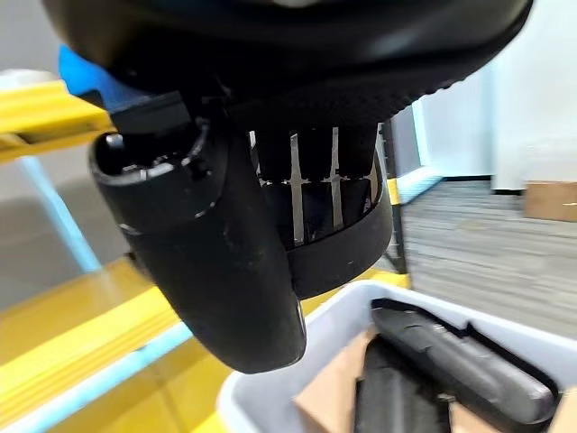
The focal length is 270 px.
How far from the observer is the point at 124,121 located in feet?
0.183

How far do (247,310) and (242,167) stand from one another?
39 millimetres

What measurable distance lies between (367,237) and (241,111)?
5.7 centimetres

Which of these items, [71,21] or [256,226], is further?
[256,226]

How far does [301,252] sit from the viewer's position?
0.273ft

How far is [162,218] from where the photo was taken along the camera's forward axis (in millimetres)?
59

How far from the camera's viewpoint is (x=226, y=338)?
79 mm

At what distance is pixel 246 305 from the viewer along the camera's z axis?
0.074 metres

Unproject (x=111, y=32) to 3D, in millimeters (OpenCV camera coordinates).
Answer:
(-28, -30, 43)

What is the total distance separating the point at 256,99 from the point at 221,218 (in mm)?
27

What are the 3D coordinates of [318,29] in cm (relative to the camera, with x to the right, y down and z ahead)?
(0.5, -3.2, 4.4)

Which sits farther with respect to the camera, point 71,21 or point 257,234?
point 257,234

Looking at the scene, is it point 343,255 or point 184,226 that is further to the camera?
point 343,255

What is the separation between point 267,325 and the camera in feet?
0.256

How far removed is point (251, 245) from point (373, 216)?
0.153 feet

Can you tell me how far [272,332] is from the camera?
80 millimetres

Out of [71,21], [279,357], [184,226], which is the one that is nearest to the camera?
[71,21]

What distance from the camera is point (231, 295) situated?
0.235ft

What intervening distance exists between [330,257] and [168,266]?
0.048 m

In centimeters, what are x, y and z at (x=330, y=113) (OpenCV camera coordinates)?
(1.0, -2.6, 6.2)

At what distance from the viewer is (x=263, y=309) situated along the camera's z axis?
0.249ft

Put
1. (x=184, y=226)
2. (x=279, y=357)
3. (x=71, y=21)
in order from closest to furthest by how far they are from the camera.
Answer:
(x=71, y=21)
(x=184, y=226)
(x=279, y=357)
